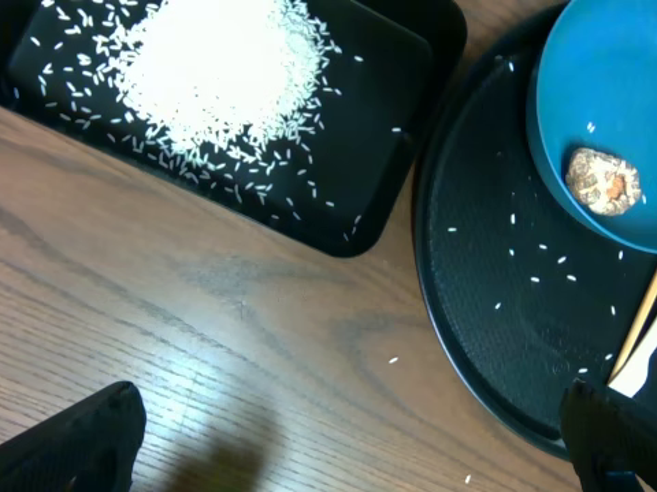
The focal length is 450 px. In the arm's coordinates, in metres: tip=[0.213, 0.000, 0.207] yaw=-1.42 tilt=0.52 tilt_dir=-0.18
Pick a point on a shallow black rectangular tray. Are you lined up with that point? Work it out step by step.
Shallow black rectangular tray: pixel (403, 33)
Going straight down, the gripper lands at: (295, 303)
Error right in the picture ≈ 0.073 m
Error up in the picture ≈ 0.197 m
Picture right, in the arm's axes = (cos(yaw), sin(yaw)) = (cos(-1.42), sin(-1.42)) = (0.150, -0.989)
Picture up, in the arm's axes = (-sin(yaw), cos(yaw)) = (0.989, 0.150)
Move = error right × picture right + error up × picture up = 0.073 × (0.150, -0.989) + 0.197 × (0.989, 0.150) = (0.206, -0.043) m
New position = tip + move = (0.213, 0.000) + (0.206, -0.043) = (0.419, -0.043) m
Length of the move = √(0.206² + (-0.043)²) = 0.210 m
Lined up (within 0.02 m)? 0.210 ≥ 0.02, so no
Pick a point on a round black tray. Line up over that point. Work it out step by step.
Round black tray: pixel (529, 332)
Going straight down, the gripper lands at: (295, 303)
Error right in the picture ≈ 0.175 m
Error up in the picture ≈ -0.021 m
Picture right, in the arm's axes = (cos(yaw), sin(yaw)) = (cos(-1.42), sin(-1.42)) = (0.150, -0.989)
Picture up, in the arm's axes = (-sin(yaw), cos(yaw)) = (0.989, 0.150)
Move = error right × picture right + error up × picture up = 0.175 × (0.150, -0.989) + (-0.021) × (0.989, 0.150) = (0.005, -0.176) m
New position = tip + move = (0.213, 0.000) + (0.005, -0.176) = (0.218, -0.176) m
Length of the move = √(0.005² + (-0.176)²) = 0.176 m
Lined up already (within 0.02 m)? 0.176 ≥ 0.02, so no
